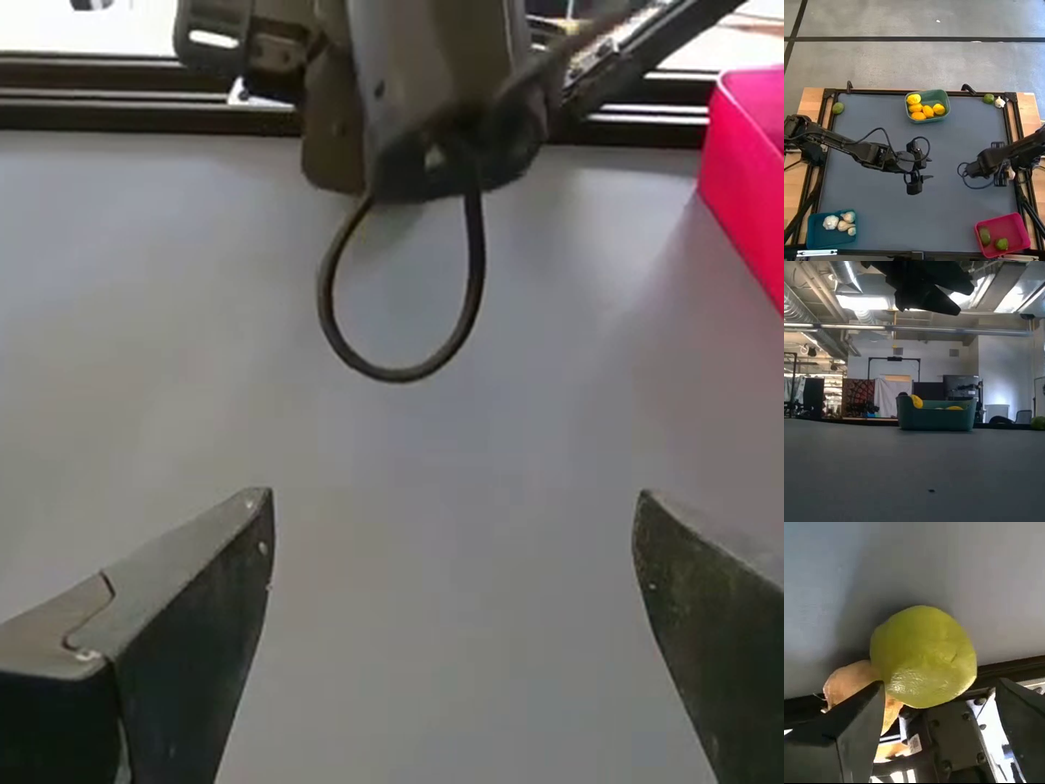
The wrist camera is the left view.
Before grasping the pink basket at 778,164, what lateral and vertical alignment move is needed? Answer: I'd say 17.7 centimeters right and 4.6 centimeters up.
What is the remaining forward travel for the fingers to reach the pink basket at 778,164? Answer: About 26.6 centimeters.
